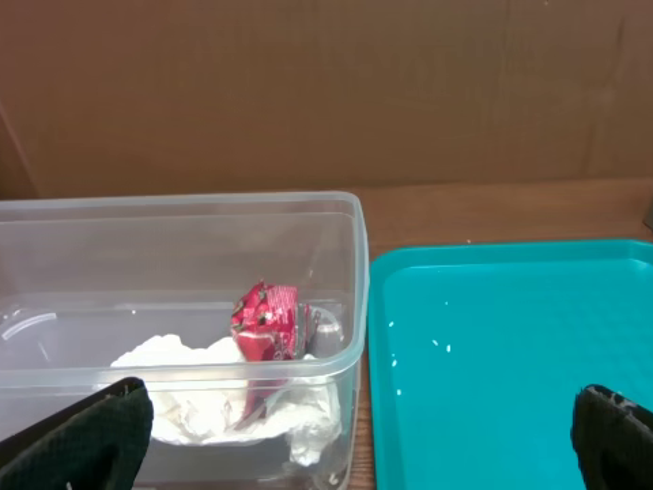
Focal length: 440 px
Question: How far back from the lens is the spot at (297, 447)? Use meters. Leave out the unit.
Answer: 0.243

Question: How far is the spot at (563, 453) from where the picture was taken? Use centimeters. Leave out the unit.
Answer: 24.7

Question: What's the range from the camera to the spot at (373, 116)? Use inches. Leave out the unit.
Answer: 22.2

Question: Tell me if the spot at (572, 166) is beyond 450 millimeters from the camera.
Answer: Yes.

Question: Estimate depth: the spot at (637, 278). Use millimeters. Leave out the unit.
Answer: 384

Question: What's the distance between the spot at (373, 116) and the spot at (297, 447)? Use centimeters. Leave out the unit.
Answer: 43.1

